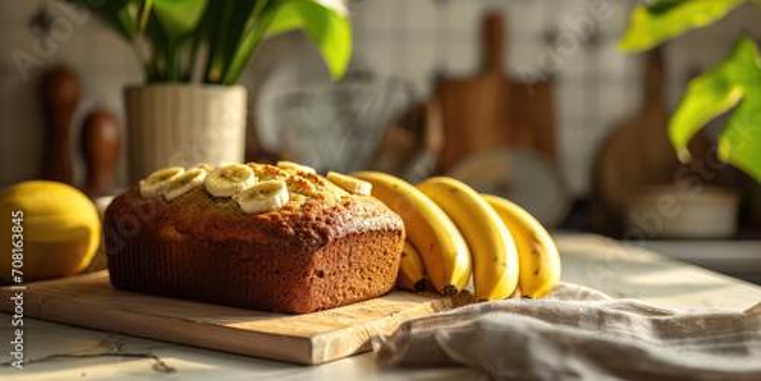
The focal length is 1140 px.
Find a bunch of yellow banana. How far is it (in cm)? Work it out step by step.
Location: (468, 240)
Edges: (353, 174), (559, 279)
Apparent span = √((559 - 353)² + (279 - 174)²) = 231 px
True span ≈ 17.2 cm
Distance from the camera = focal length · true span / apparent span = 1140 · 17.2 / 231 = 84.9 cm
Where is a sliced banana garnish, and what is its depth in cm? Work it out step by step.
Location: (229, 180)
Edges: (206, 186), (253, 174)
Apparent span = √((253 - 206)² + (186 - 174)²) = 49 px
True span ≈ 3.4 cm
Distance from the camera = focal length · true span / apparent span = 1140 · 3.4 / 49 = 79.1 cm
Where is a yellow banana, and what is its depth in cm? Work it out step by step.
Location: (426, 230)
Edges: (373, 171), (466, 284)
Apparent span = √((466 - 373)² + (284 - 171)²) = 146 px
True span ≈ 10.8 cm
Distance from the camera = focal length · true span / apparent span = 1140 · 10.8 / 146 = 84.3 cm
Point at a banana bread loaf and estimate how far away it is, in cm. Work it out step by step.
Location: (253, 243)
Edges: (104, 230), (399, 249)
Apparent span = √((399 - 104)² + (249 - 230)²) = 296 px
True span ≈ 20.7 cm
Distance from the camera = focal length · true span / apparent span = 1140 · 20.7 / 296 = 79.7 cm
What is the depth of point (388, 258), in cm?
83.1
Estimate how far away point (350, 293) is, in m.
0.797
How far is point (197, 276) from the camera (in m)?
0.798
